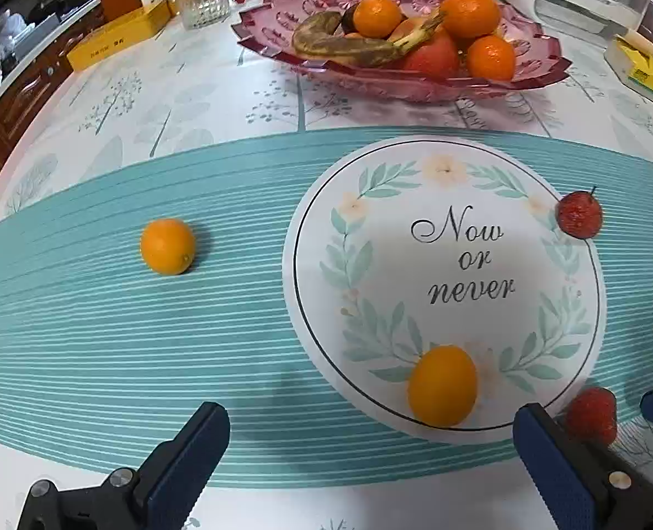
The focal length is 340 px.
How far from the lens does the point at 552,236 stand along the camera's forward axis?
186mm

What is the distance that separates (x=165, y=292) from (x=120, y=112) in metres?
0.254

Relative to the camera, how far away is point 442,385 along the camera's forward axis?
127 millimetres

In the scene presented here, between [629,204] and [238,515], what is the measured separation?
0.354m

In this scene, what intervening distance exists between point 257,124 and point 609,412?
0.297 meters

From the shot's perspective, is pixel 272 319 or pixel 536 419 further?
pixel 272 319

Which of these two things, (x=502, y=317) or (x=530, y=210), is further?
(x=530, y=210)

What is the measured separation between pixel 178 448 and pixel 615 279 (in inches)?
10.14

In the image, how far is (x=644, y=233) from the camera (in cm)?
18.4

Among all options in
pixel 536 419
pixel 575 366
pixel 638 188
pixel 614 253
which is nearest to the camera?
pixel 536 419

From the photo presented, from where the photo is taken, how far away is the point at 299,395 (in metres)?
0.155

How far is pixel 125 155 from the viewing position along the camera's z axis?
25.6 centimetres

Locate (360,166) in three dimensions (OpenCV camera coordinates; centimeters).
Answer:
(2.1, -6.6, 21.9)

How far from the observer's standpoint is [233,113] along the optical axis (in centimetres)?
26.2

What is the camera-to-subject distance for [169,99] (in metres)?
0.291

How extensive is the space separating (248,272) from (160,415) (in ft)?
0.306

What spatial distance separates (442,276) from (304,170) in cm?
11.4

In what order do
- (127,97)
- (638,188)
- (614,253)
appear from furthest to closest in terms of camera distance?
(127,97) → (638,188) → (614,253)

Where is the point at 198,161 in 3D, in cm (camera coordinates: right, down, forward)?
(-9.7, -7.9, 23.7)

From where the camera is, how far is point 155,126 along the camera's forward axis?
0.270 m

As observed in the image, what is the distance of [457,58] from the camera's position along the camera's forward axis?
0.209 metres

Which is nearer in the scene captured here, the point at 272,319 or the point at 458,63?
the point at 272,319

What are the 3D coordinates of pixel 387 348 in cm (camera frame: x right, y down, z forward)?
(3.0, 4.1, 16.2)
